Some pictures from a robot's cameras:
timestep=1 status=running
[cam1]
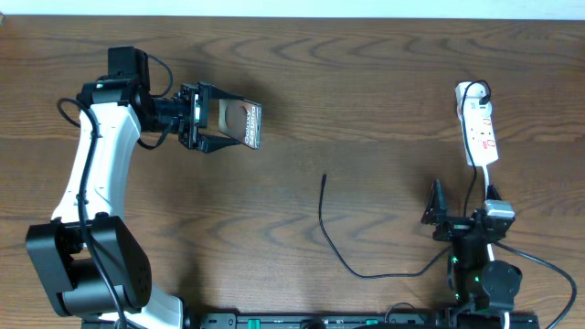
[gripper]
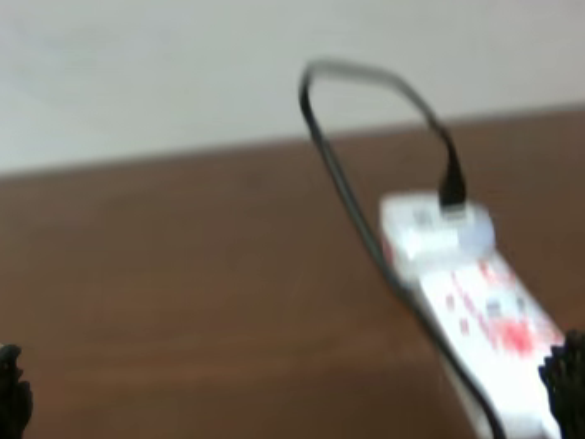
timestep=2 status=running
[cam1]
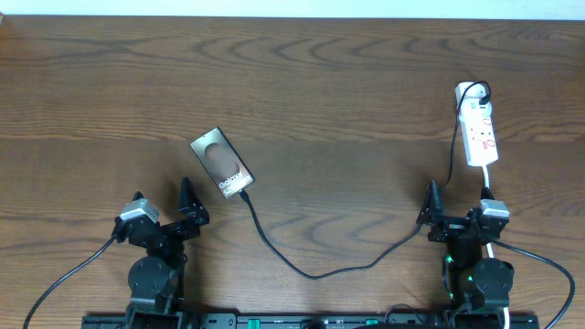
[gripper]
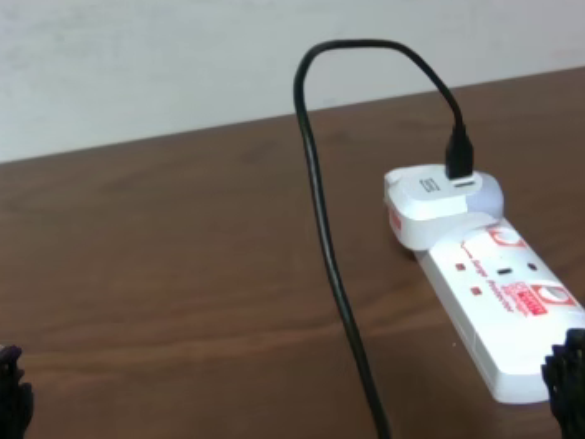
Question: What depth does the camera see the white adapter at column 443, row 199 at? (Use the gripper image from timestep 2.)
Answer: Approx. 33.1 centimeters.

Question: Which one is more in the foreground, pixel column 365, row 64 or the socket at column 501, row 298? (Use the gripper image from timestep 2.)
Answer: The socket at column 501, row 298.

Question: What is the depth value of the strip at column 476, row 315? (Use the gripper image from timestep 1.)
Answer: Approx. 31.7 centimeters.

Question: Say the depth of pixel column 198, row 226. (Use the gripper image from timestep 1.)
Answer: Approx. 47.8 centimeters.

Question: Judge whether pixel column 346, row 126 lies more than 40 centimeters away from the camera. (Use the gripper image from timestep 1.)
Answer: Yep.

